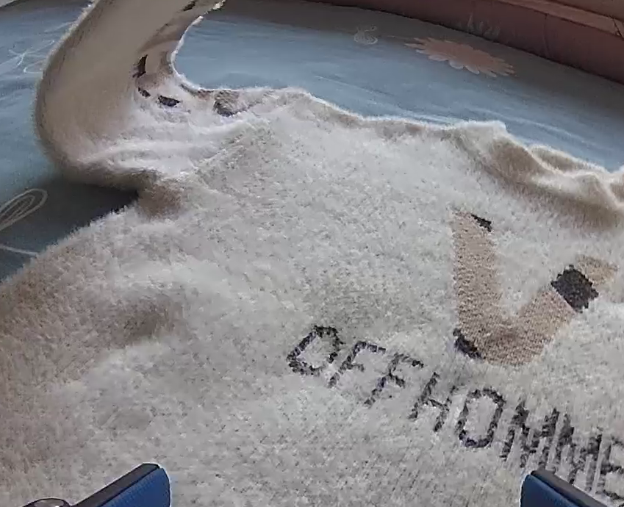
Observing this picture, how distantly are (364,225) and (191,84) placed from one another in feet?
0.863

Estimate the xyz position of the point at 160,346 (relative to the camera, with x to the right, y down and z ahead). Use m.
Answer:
(-0.066, 0.039, 0.228)

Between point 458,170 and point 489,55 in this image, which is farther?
point 489,55

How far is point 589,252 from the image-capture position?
31.2cm

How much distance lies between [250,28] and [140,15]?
0.457 meters

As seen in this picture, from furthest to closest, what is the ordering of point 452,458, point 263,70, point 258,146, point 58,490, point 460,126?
point 263,70, point 460,126, point 258,146, point 452,458, point 58,490

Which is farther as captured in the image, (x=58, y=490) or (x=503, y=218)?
(x=503, y=218)

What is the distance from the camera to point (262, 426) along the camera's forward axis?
0.642 feet

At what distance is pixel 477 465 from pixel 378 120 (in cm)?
32.5

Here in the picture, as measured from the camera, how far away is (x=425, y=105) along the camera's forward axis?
1.715 feet

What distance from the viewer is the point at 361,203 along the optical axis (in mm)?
334

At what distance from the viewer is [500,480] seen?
0.589ft

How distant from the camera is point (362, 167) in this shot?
375mm

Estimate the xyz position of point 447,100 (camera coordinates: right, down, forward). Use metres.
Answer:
(0.138, -0.163, 0.546)

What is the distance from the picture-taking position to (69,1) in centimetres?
98.7

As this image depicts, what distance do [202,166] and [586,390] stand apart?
0.262m

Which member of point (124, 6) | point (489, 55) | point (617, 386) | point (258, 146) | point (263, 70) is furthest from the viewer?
point (489, 55)

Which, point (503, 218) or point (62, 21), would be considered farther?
point (62, 21)

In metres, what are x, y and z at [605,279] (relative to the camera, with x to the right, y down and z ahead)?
(0.172, 0.010, 0.291)

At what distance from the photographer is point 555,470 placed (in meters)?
0.182

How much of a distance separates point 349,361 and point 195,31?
625 millimetres

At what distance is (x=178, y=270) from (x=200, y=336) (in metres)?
0.049

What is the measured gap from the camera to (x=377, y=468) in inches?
7.22
